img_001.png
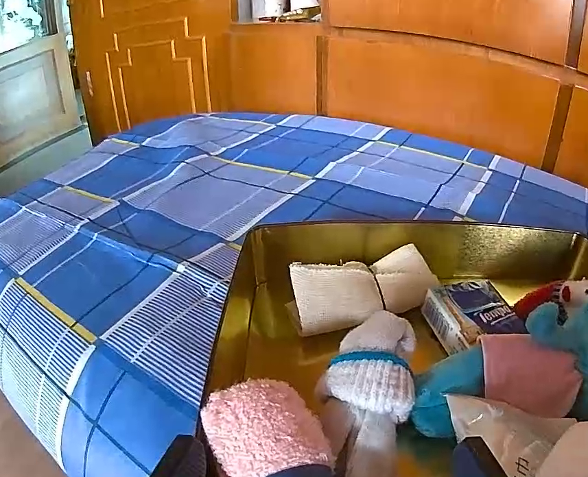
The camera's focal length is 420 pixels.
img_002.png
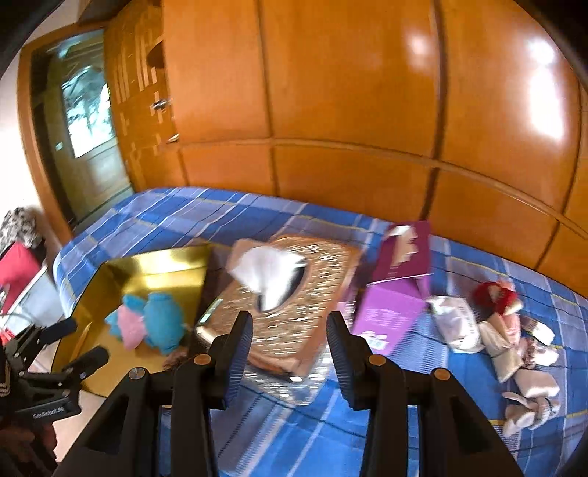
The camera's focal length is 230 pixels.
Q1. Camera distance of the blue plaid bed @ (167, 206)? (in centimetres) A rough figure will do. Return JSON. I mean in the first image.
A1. {"estimate_cm": 45}

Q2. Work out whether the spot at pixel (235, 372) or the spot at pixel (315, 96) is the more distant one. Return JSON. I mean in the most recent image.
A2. {"estimate": "spot at pixel (315, 96)"}

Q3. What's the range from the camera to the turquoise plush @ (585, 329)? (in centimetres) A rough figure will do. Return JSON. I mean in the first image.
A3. {"estimate_cm": 19}

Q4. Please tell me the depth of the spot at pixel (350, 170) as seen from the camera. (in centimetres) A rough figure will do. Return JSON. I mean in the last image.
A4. {"estimate_cm": 45}

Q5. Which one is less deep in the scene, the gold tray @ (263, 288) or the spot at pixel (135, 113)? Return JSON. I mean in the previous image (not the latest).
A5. {"estimate": "gold tray @ (263, 288)"}

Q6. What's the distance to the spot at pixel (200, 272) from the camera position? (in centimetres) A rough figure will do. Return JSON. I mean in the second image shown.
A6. {"estimate_cm": 36}

